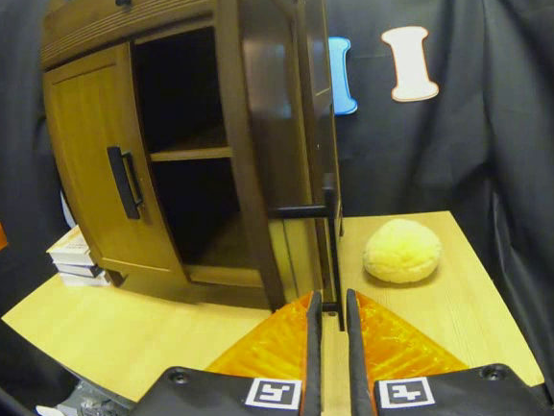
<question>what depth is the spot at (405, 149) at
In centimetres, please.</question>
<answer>91.7 cm.</answer>
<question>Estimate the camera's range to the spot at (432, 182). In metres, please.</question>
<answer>0.924 m.</answer>
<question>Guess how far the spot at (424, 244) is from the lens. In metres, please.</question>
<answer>0.535 m.</answer>
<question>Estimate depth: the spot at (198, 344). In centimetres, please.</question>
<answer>51.1 cm.</answer>
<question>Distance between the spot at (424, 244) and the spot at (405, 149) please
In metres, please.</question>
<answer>0.504 m.</answer>
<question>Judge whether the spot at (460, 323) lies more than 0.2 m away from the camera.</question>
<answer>Yes.</answer>
